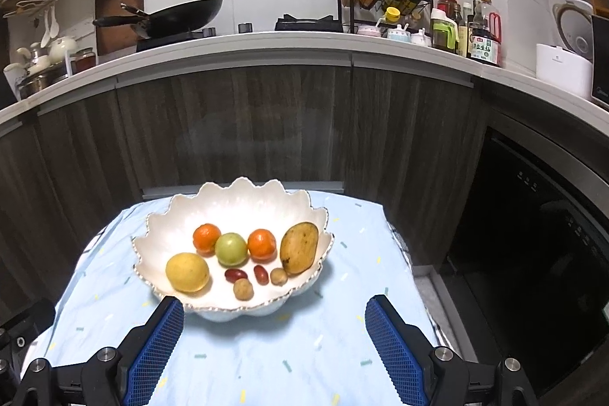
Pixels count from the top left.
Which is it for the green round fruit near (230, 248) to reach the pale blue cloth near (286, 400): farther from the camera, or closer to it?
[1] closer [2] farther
[1]
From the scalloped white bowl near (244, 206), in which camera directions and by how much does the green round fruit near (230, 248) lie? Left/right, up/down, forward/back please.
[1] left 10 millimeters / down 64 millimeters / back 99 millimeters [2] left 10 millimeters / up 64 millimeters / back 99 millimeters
[1]
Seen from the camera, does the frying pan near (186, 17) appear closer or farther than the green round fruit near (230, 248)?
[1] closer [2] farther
[2]
